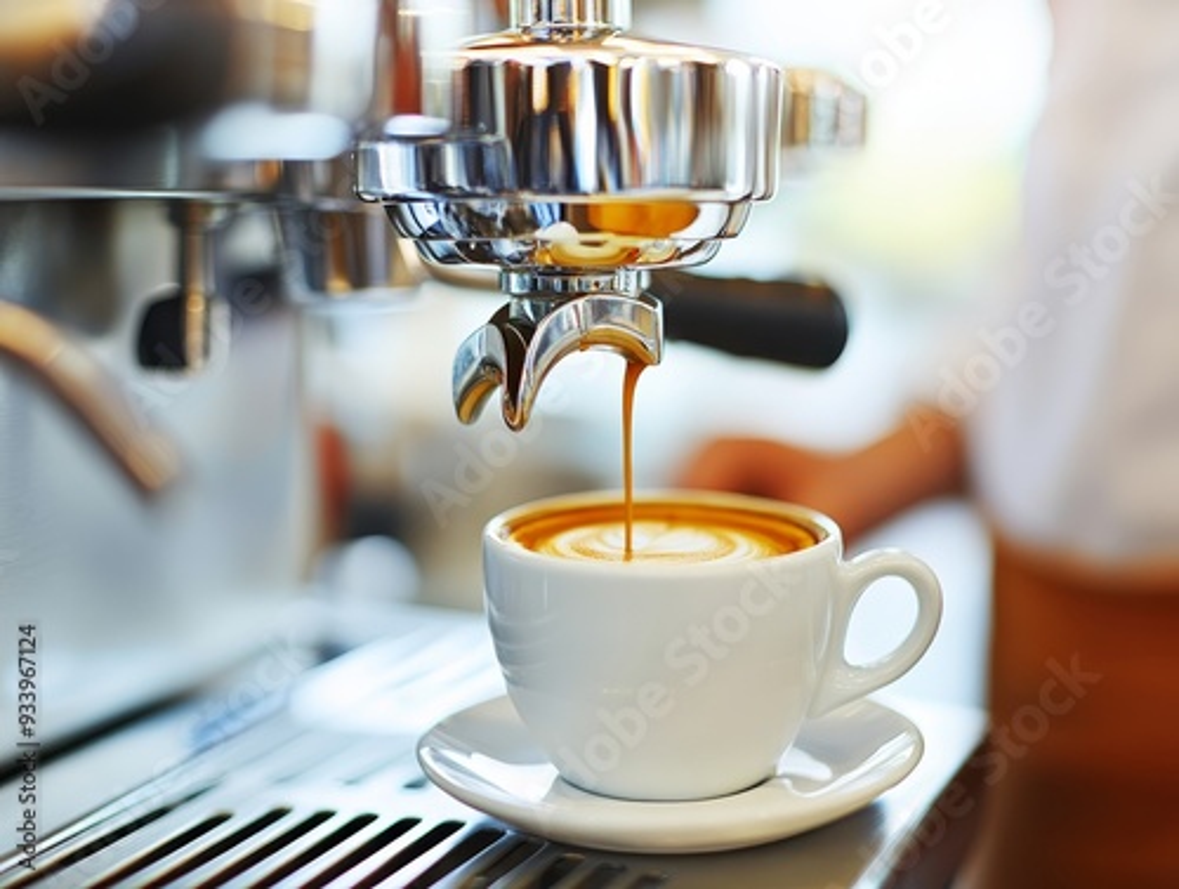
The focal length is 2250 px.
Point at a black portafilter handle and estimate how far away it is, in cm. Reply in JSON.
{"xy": [753, 317], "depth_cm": 64.8}
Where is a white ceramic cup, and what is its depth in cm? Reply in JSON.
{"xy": [687, 652], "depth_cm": 59.5}
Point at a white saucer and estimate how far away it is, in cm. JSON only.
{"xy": [668, 826], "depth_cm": 59.2}
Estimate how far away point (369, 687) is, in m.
0.726
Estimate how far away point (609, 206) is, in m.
0.533
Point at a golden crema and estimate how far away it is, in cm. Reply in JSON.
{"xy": [659, 534], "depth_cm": 65.3}
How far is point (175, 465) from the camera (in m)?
0.722
